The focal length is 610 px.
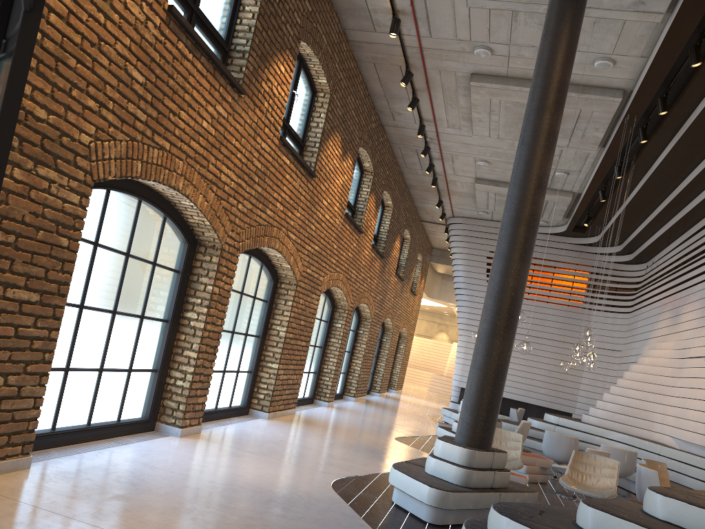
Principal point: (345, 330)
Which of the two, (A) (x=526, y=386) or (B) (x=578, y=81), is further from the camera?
(A) (x=526, y=386)

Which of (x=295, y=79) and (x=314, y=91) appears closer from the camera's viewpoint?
(x=295, y=79)

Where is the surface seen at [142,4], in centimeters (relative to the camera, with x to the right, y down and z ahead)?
(-158, -255, 475)

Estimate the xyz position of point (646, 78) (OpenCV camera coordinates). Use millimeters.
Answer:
(4183, -3505, 8445)

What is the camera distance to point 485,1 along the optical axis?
7.60m

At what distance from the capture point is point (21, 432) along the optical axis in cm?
447

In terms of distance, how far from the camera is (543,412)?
18.3m

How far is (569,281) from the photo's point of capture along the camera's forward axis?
18.0 meters

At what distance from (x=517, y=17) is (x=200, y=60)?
15.1 feet

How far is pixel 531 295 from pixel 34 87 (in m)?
17.6

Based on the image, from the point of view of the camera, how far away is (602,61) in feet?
28.0

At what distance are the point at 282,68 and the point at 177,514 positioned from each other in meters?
5.54

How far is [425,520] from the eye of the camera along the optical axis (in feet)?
18.2

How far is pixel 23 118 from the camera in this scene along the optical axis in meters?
3.87

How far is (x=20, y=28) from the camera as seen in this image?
239cm

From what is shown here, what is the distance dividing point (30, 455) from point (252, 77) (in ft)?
14.9

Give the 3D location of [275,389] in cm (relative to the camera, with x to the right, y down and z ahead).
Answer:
(-112, 95, 973)

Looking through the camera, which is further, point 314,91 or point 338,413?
point 338,413

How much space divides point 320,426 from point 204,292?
13.3ft

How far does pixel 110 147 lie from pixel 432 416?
44.2ft

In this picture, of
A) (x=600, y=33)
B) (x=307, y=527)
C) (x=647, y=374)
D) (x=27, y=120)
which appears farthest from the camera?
(x=647, y=374)

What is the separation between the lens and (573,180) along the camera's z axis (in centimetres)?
1364

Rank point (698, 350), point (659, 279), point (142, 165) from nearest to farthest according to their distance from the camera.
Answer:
point (142, 165), point (698, 350), point (659, 279)
